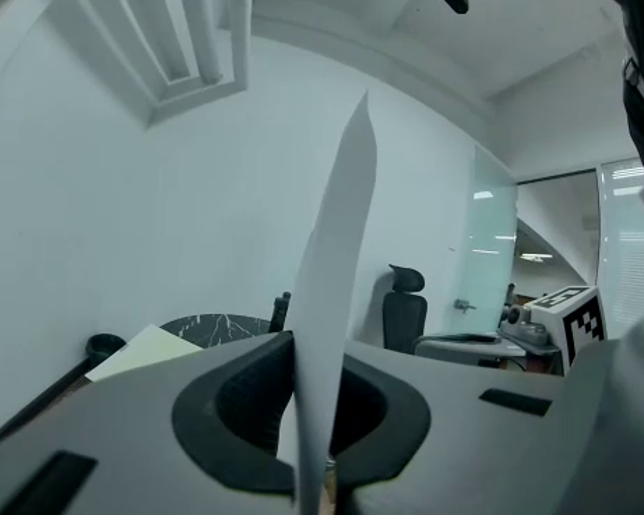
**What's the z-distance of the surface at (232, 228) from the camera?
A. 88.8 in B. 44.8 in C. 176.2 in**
B

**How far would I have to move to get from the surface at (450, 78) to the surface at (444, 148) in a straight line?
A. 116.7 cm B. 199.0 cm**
A

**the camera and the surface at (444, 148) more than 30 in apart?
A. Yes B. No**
A

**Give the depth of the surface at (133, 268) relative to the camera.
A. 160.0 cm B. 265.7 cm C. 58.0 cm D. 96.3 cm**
D

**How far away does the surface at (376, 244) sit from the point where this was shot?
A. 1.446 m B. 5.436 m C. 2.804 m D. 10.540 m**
A

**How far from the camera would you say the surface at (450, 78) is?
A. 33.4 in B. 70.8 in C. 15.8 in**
B

